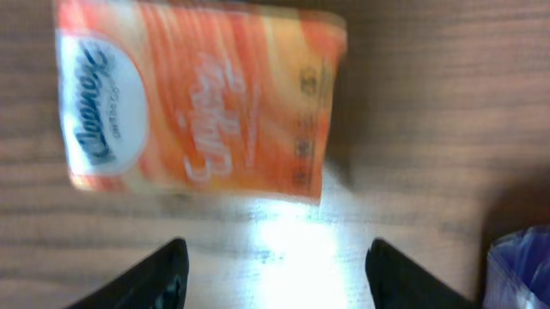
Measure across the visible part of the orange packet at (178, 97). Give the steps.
Actual span ≈ 7.0 cm
Endpoints: (60, 93), (331, 103)
Span in the image = √((331 − 60)² + (103 − 93)²) = 271 px
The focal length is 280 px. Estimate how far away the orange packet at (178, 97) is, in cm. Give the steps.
Distance from the camera = focal length × actual span ÷ span in the image = 280 × 7.0 ÷ 271 = 7.2 cm
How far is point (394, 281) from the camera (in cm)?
7.3
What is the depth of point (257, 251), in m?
0.123
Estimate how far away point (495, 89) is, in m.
0.104
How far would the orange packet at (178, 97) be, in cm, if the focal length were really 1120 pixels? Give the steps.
Distance from the camera = focal length × actual span ÷ span in the image = 1120 × 7.0 ÷ 271 = 28.9 cm
